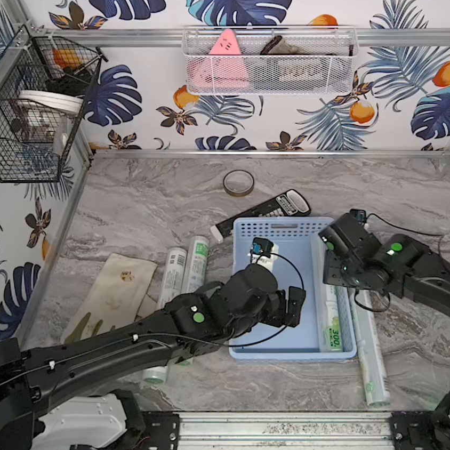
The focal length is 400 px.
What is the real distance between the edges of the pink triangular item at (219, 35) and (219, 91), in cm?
12.2
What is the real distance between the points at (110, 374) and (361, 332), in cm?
55.1
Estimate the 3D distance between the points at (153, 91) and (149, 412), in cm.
80.0
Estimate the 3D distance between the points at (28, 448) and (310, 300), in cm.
61.3
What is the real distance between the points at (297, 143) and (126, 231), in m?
0.582
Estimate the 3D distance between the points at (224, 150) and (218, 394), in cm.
72.8
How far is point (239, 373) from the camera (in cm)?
83.8
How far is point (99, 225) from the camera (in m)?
1.074
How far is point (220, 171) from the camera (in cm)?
119.1
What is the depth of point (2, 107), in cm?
80.1
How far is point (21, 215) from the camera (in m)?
0.965
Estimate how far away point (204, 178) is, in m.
1.178
